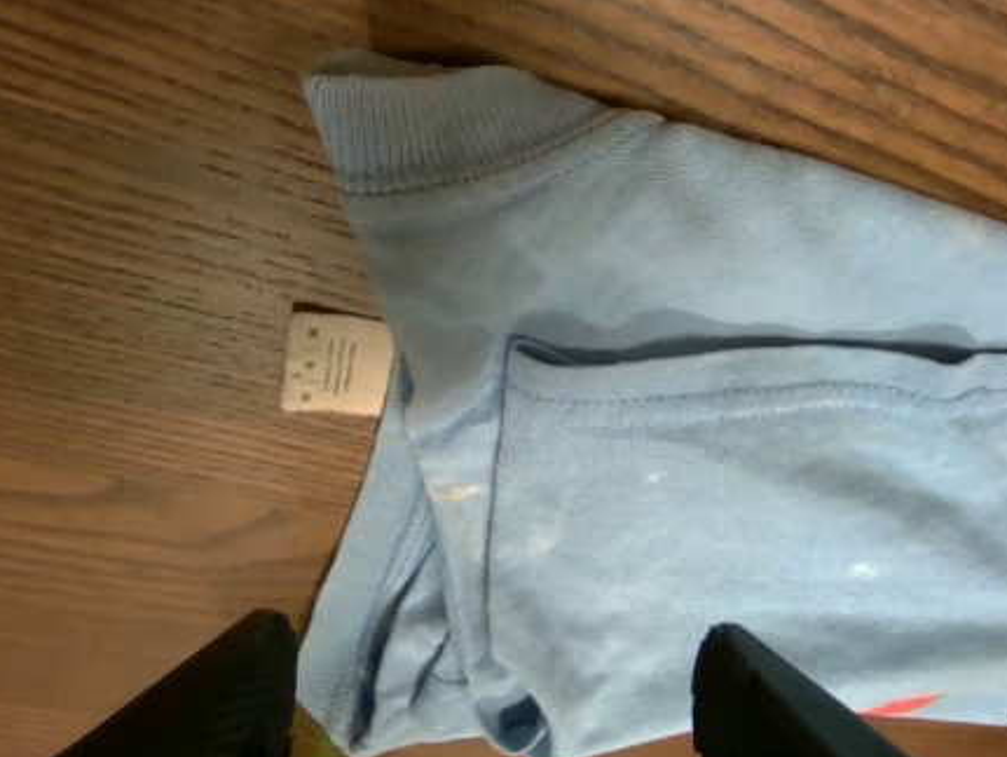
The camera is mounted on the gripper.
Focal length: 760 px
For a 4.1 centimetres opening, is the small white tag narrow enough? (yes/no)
Yes.
